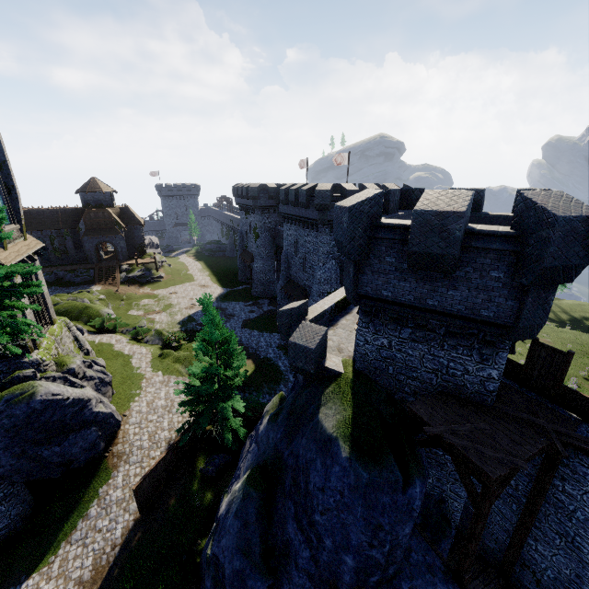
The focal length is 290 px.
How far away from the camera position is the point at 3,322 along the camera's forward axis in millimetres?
12266

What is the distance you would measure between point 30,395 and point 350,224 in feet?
55.5

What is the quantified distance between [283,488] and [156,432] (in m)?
12.1

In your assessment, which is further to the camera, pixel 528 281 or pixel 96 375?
pixel 96 375

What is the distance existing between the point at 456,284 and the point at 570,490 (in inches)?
294

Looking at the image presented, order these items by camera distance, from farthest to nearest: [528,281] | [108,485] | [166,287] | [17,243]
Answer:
[166,287]
[17,243]
[108,485]
[528,281]

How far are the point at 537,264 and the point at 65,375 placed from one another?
79.7 ft

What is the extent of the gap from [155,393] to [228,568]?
1393cm

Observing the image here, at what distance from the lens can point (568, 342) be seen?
36.5 meters

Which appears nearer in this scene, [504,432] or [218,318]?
[504,432]

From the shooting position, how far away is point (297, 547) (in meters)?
10.8

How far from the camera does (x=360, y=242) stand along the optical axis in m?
9.95

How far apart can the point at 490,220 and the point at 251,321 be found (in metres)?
31.8

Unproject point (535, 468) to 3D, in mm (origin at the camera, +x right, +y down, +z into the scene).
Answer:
(8236, 5968, 10078)

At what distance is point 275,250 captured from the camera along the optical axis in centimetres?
4825

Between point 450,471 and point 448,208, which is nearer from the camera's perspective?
point 448,208

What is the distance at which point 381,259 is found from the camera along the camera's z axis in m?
10.0

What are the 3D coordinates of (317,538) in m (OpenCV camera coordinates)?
(0.82, 8.52, 10.27)

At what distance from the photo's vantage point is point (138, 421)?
68.0 ft

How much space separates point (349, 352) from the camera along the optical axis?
49.8 feet

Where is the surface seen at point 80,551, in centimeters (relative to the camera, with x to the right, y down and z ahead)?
(-1081, 1299, 1488)

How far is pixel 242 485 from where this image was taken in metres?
13.1

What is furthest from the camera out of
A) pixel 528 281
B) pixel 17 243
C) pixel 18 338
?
pixel 17 243
